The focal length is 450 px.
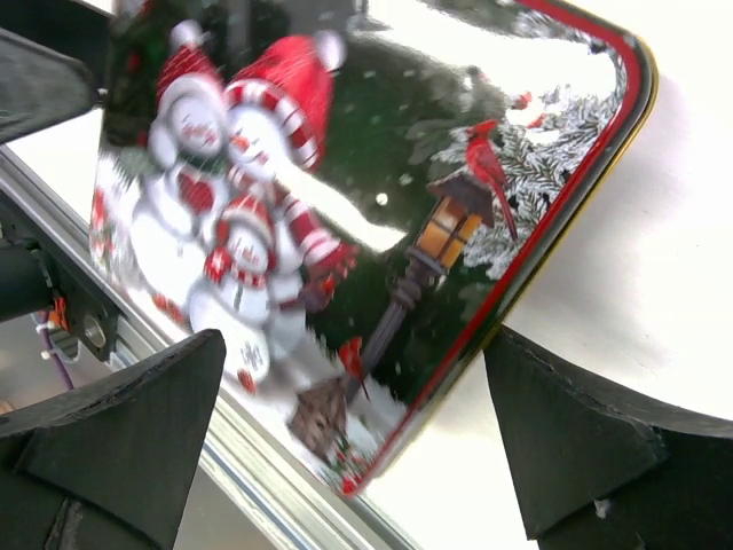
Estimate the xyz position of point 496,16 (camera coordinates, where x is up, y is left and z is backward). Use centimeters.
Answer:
(5.9, -2.9, -10.1)

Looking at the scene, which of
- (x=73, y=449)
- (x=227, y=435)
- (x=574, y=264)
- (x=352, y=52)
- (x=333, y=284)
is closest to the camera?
(x=73, y=449)

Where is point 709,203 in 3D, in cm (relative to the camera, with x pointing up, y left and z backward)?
(2.2, -10.1, -13.3)

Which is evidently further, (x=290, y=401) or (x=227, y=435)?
(x=227, y=435)

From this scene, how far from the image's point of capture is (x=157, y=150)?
0.169 metres

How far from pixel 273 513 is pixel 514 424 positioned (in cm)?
27.9

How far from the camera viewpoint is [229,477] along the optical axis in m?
0.356

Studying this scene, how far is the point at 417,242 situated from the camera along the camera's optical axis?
121 millimetres

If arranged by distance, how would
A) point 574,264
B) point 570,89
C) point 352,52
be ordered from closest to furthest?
1. point 570,89
2. point 352,52
3. point 574,264

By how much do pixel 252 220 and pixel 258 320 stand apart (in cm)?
3.6

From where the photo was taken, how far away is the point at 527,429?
0.111m

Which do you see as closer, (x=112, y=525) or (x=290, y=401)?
(x=112, y=525)

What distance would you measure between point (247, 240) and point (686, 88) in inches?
5.54

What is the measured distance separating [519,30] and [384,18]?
3.4 cm

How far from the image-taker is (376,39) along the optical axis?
0.115m

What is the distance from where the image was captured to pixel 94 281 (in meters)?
0.396

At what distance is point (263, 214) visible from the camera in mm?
147

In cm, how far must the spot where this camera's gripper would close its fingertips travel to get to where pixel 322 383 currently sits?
2.0

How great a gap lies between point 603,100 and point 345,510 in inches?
10.74

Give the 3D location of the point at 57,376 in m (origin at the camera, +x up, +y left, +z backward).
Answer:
(-0.116, 0.368, -0.530)

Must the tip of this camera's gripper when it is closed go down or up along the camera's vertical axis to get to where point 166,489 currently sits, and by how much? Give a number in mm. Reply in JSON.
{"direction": "down", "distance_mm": 31}

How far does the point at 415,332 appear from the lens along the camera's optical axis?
0.423 feet

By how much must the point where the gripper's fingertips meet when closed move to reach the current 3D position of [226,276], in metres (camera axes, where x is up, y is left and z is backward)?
(0.020, 0.047, -0.016)

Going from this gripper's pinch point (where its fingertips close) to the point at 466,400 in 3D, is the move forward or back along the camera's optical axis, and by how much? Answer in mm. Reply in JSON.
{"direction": "forward", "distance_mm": 56}

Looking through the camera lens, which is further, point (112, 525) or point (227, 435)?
point (227, 435)

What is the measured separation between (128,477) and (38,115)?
9.7cm

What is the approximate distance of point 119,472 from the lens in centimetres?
8.7
